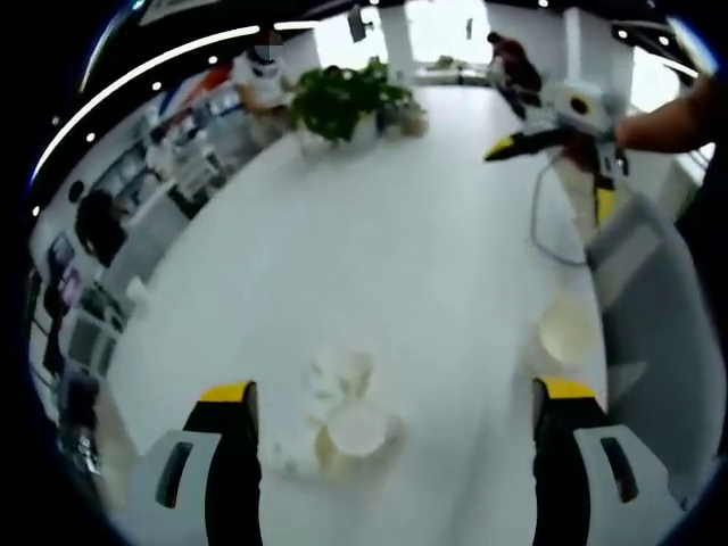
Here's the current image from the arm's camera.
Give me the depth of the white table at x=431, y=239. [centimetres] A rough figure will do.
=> 45 centimetres
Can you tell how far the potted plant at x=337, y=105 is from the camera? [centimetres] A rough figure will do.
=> 64 centimetres
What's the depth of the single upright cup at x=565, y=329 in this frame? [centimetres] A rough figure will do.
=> 19 centimetres
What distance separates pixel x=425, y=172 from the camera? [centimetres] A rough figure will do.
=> 61 centimetres
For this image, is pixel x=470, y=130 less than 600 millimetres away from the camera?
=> no
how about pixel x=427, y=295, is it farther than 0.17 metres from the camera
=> yes
